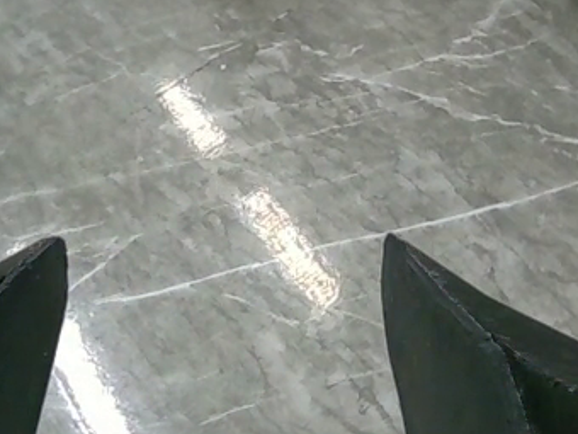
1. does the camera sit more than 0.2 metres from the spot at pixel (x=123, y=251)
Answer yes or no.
Yes
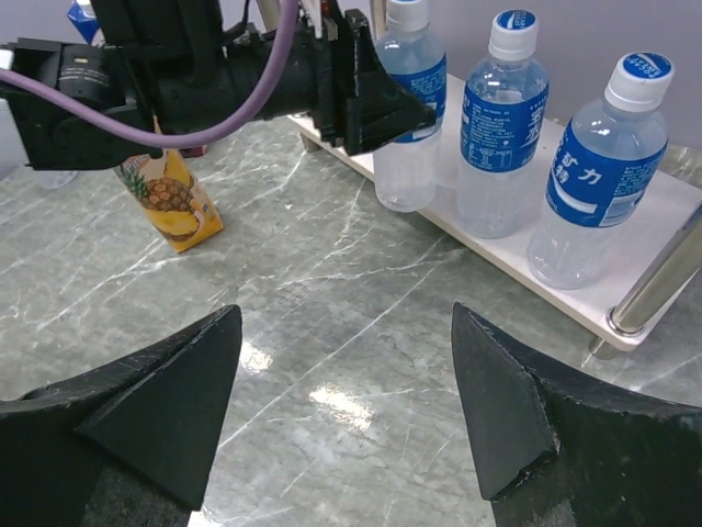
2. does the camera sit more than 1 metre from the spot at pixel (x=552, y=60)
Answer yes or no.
No
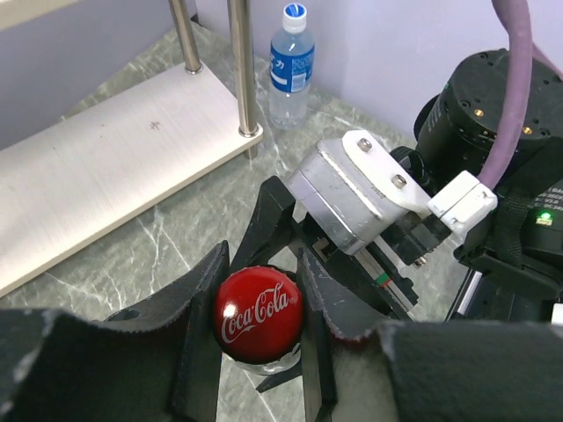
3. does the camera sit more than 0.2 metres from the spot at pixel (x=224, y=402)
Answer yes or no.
Yes
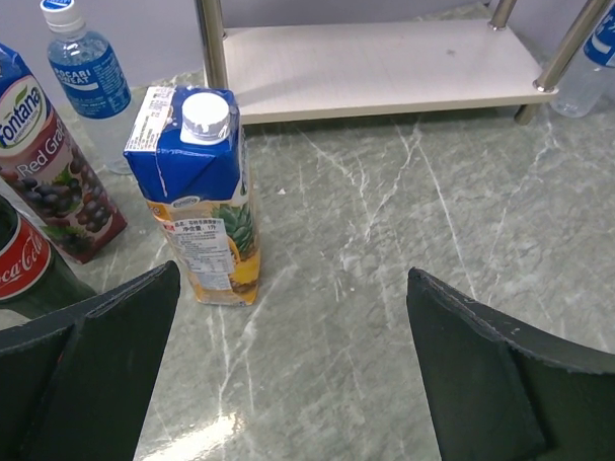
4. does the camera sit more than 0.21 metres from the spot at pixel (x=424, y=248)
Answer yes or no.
Yes
